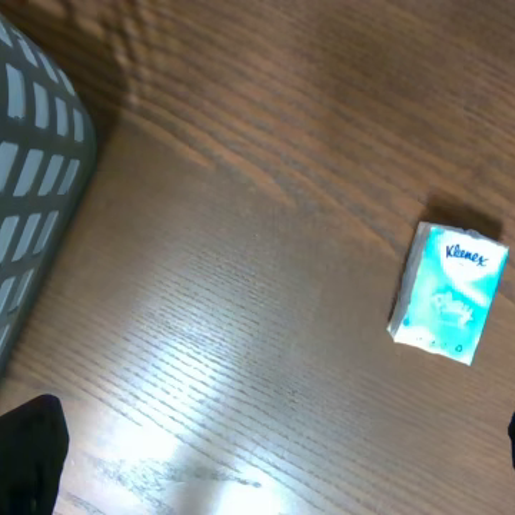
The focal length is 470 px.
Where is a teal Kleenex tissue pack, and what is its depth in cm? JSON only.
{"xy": [457, 259], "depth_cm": 27.2}
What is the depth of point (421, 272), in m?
0.272
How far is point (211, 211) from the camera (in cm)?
30.4
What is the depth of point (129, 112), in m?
0.300
